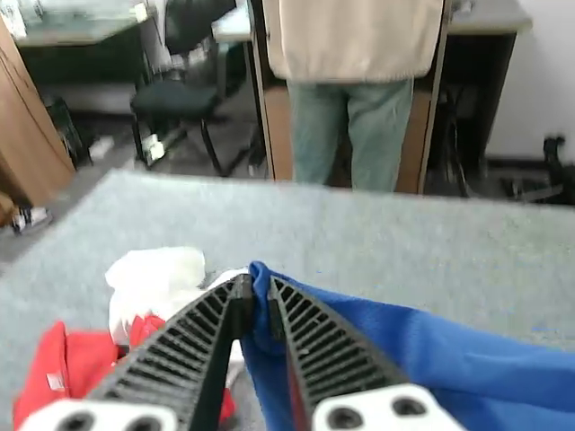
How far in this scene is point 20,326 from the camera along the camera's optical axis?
0.49 metres

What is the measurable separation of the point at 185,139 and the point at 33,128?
76.6 centimetres

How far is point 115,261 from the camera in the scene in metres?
0.56

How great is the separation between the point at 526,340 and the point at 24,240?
6.665 ft

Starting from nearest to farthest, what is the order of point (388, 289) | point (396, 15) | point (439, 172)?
1. point (388, 289)
2. point (396, 15)
3. point (439, 172)

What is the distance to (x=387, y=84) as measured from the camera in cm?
103.4

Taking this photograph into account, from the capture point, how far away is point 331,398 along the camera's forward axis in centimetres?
7.9

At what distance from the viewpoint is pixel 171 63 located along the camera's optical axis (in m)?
2.38

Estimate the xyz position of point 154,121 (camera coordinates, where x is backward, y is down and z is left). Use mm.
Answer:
(-2442, -539, 739)

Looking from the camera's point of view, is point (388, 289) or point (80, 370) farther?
point (388, 289)

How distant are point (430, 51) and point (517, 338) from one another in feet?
2.59

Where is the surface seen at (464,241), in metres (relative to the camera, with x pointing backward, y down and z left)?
(-0.537, 0.039, -0.244)

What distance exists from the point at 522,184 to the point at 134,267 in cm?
183.0

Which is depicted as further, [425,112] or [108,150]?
[108,150]

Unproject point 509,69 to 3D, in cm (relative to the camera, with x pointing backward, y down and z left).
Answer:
(-164.8, -57.3, -93.2)

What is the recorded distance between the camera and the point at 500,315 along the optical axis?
17.60 inches

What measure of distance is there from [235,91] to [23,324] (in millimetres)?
1730

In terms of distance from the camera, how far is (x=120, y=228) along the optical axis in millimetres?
615

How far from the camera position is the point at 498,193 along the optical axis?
1782mm

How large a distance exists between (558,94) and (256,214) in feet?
5.31

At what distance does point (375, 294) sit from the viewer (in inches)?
18.92

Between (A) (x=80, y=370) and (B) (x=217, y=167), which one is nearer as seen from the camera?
(A) (x=80, y=370)

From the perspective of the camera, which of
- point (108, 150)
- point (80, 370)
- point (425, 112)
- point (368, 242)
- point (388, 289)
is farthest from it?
point (108, 150)
